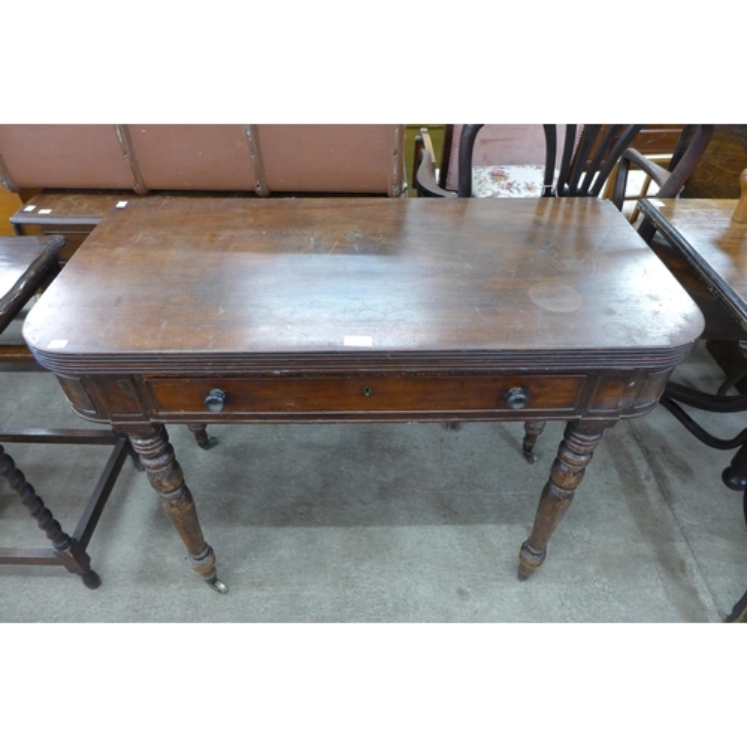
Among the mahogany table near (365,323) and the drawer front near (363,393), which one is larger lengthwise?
the mahogany table
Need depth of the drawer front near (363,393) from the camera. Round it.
94 cm
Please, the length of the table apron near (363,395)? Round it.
82 cm
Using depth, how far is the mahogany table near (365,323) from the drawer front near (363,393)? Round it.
10 cm
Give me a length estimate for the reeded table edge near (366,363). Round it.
84 cm
